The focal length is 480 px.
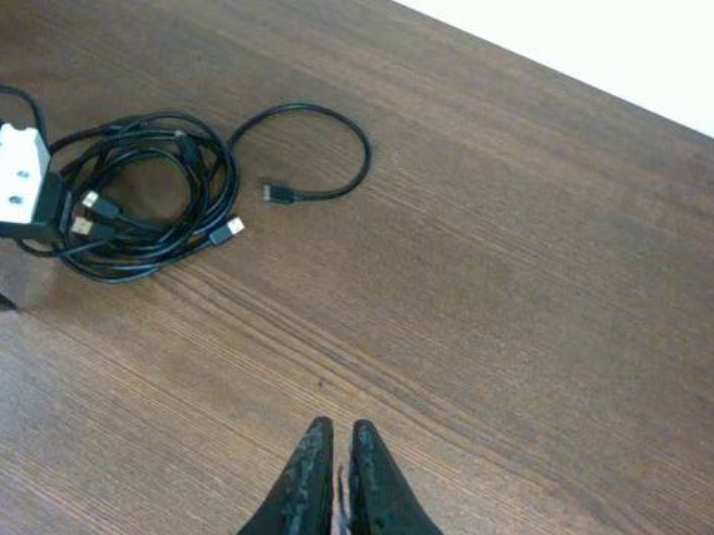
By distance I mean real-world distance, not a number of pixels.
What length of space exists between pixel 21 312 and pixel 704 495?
57.2 centimetres

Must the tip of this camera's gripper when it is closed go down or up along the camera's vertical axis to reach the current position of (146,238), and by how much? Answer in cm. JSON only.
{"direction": "up", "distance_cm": 5.9}

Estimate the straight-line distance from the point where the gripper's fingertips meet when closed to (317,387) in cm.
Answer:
30.3

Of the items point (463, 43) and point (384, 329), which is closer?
point (384, 329)

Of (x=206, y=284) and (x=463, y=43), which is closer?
(x=206, y=284)

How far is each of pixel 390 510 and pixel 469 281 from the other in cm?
39.1

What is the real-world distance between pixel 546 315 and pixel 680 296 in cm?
13.6

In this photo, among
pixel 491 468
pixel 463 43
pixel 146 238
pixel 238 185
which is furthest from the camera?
pixel 463 43

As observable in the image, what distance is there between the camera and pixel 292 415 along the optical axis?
38.0 cm

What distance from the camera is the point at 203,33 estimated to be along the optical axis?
51.6 cm

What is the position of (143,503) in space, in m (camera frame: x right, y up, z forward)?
(-0.155, -0.172, 0.346)

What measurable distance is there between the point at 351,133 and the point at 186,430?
313mm

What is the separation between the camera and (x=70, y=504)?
341 mm

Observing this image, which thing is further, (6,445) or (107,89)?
(107,89)

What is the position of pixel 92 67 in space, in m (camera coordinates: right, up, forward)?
(-0.271, 0.206, 0.486)

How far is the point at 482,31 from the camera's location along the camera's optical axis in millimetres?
549

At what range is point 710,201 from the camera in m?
0.500

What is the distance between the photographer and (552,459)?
0.387m

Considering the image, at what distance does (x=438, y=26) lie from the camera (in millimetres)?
555

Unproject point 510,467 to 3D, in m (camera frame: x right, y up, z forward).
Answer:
(0.121, -0.158, 0.382)

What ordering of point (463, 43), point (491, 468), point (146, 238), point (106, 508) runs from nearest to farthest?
point (106, 508)
point (491, 468)
point (146, 238)
point (463, 43)

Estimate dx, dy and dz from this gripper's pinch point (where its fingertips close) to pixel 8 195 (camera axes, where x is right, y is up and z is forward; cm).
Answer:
(-21.5, 8.0, 19.9)

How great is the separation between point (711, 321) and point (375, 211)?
0.327 meters

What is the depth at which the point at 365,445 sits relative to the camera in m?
0.082

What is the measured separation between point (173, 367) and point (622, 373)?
1.244 ft

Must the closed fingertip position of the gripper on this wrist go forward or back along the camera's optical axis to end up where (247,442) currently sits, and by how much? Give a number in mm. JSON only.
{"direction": "forward", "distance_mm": 274}

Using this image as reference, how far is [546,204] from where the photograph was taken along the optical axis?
0.478 m
